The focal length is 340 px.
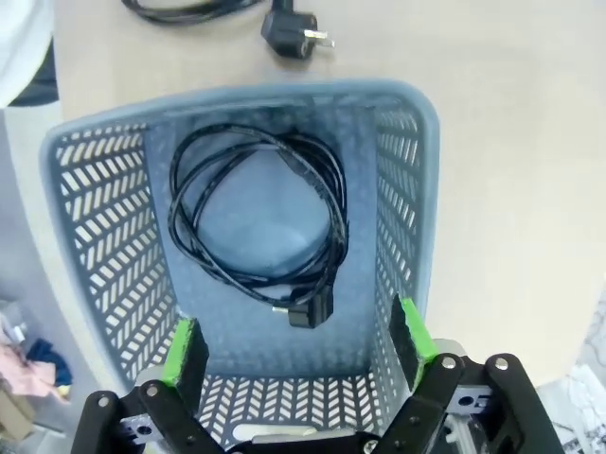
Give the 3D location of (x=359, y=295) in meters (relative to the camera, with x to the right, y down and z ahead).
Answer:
(0.053, 0.061, 0.325)

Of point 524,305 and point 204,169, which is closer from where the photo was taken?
point 204,169

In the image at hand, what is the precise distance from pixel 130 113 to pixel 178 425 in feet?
0.471

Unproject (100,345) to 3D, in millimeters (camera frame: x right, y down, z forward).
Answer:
(-149, 83, 211)

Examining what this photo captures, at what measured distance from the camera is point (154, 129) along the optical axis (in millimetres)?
271

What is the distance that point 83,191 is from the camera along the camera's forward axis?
19.8 cm

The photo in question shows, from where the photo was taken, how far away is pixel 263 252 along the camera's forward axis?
1.025 ft

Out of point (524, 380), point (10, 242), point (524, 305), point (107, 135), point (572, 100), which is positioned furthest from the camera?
point (10, 242)

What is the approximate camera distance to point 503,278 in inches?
12.36

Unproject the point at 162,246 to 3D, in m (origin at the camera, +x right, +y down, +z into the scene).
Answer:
(-0.136, 0.014, 0.311)

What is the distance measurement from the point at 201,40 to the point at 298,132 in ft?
0.379

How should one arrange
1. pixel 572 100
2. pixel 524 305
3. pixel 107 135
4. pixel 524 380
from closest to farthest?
pixel 524 380
pixel 107 135
pixel 572 100
pixel 524 305

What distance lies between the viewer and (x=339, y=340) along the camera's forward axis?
1.140 feet

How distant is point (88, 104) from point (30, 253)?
5.534ft

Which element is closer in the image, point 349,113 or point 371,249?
point 349,113

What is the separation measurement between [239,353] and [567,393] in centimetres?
201.9

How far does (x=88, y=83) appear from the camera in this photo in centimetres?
25.9

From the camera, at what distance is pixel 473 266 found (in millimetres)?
311

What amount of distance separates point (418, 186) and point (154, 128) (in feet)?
0.736

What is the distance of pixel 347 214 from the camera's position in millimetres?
293

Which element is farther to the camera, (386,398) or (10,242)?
(10,242)

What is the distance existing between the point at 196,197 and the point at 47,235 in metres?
1.555

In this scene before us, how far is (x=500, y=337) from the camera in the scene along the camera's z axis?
34.2 cm
